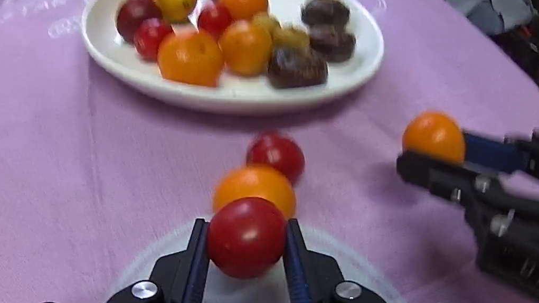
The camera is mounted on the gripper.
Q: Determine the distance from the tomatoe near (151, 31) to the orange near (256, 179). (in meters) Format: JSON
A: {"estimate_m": 0.140}
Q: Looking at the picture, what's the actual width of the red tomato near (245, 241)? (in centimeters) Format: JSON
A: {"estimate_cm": 2.7}
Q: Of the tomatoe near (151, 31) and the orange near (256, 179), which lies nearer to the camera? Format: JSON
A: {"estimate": "orange"}
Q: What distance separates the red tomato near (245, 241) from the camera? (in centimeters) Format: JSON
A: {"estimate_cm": 10.4}
